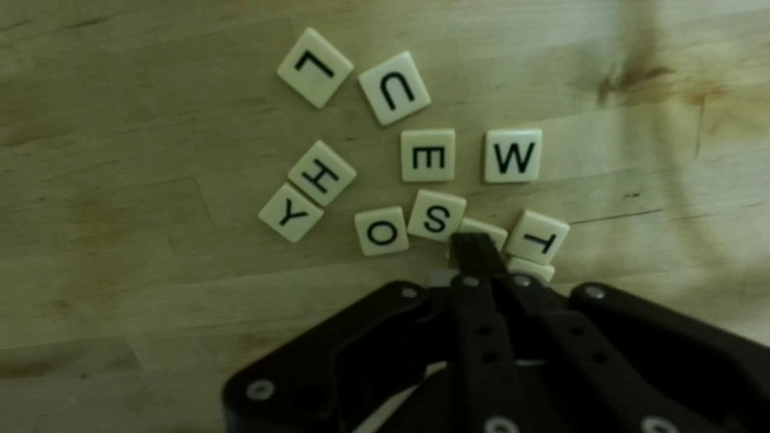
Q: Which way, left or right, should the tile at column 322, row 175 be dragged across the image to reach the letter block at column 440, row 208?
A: Right
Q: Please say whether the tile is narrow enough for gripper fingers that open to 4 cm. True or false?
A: True
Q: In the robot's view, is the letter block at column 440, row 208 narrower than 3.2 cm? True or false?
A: True
